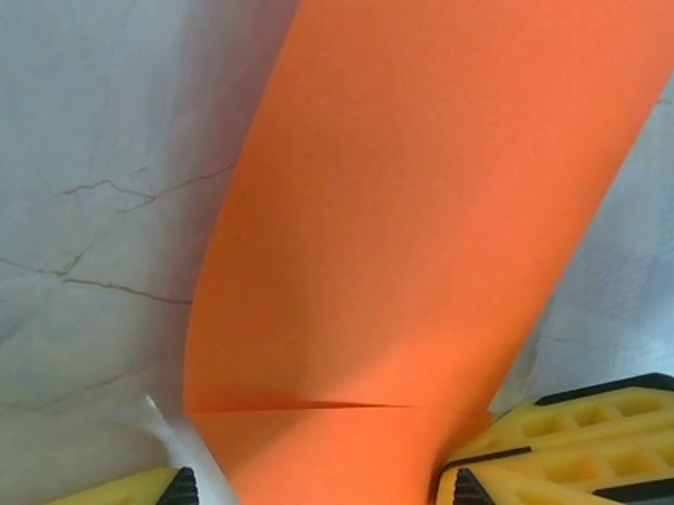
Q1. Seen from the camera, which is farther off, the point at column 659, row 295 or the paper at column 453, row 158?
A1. point at column 659, row 295

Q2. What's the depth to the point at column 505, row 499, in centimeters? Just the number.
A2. 7.6

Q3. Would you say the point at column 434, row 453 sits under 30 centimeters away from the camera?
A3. Yes

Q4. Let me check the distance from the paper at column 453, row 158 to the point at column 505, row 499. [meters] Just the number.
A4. 0.059

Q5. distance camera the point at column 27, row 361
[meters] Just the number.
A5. 0.072

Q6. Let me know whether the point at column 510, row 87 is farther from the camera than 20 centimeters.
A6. No

